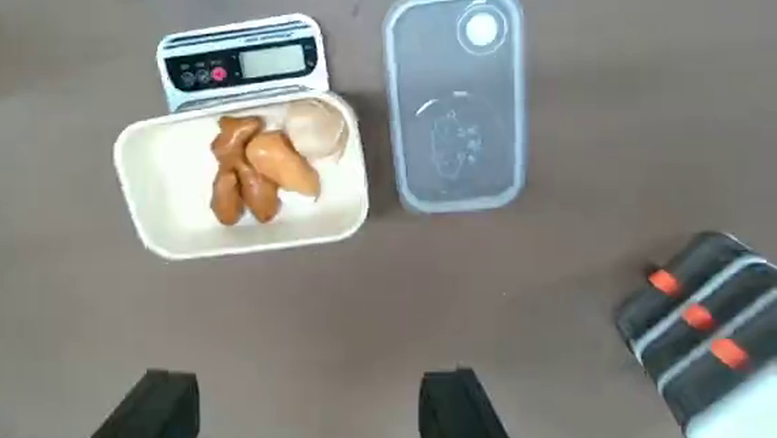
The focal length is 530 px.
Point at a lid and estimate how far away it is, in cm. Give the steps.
Position in the image: (453, 41)
Opposite edges: (391, 101), (525, 97)
Apparent size = sqrt((525 - 391)**2 + (101 - 97)**2) = 134 px
True size ~ 11.5 cm
Distance = focal length * true size / apparent size = 530 * 11.5 / 134 = 45.5 cm
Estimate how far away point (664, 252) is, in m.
0.486
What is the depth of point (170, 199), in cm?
47.9
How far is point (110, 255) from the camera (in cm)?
56.3
